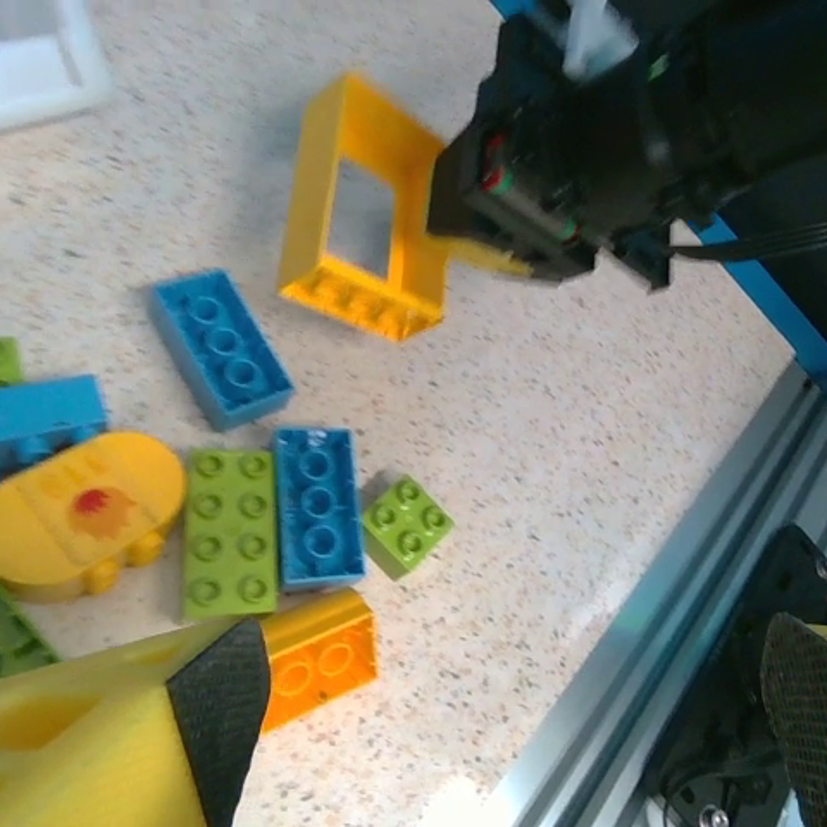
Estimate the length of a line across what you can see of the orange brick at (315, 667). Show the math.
True size ≈ 3.8 cm
Opposite edges: (286, 610), (332, 700)
Size in the image = √((332 - 286)² + (700 - 610)²) = 101 px
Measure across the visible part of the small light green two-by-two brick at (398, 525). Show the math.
True size ≈ 3.2 cm
Opposite edges: (373, 500), (427, 554)
Size in the image = √((427 - 373)² + (554 - 500)²) = 76 px
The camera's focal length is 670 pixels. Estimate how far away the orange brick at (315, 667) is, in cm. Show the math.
Distance from the camera = focal length · true size / size in the image = 670 · 3.8 / 101 = 25.2 cm
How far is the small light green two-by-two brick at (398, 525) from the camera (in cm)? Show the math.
Distance from the camera = focal length · true size / size in the image = 670 · 3.2 / 76 = 28.2 cm
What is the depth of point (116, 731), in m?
0.061
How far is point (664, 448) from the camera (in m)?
0.409
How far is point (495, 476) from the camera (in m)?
0.341
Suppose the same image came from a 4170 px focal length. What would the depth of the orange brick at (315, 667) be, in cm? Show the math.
Distance from the camera = focal length · true size / size in the image = 4170 · 3.8 / 101 = 156.9 cm
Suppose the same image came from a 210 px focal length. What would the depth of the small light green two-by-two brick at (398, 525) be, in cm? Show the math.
Distance from the camera = focal length · true size / size in the image = 210 · 3.2 / 76 = 8.8 cm
